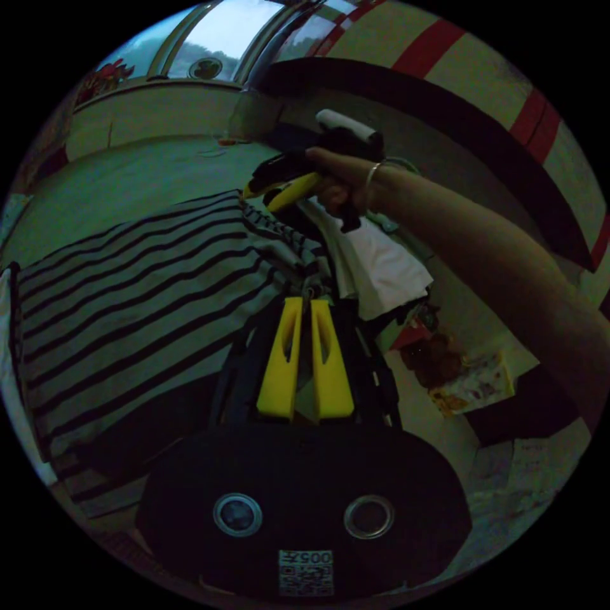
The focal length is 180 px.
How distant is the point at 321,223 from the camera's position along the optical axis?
0.44m

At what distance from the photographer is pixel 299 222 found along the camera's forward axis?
0.47 metres

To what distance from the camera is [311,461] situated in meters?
0.04

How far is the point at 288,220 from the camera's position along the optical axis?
1.581ft
